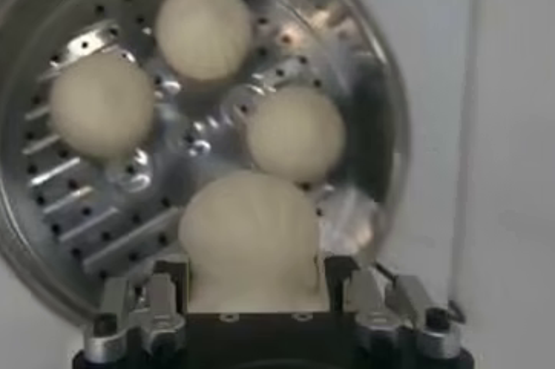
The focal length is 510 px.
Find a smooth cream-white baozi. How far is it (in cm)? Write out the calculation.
Position in the image: (101, 100)
Opposite edges: (65, 68), (140, 143)
Size in the image = √((140 − 65)² + (143 − 68)²) = 106 px
True size ≈ 7.3 cm
Distance = focal length × true size ÷ size in the image = 510 × 7.3 ÷ 106 = 35.1 cm
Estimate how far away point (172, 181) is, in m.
0.387
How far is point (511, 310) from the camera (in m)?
0.566
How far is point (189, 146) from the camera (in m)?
0.395
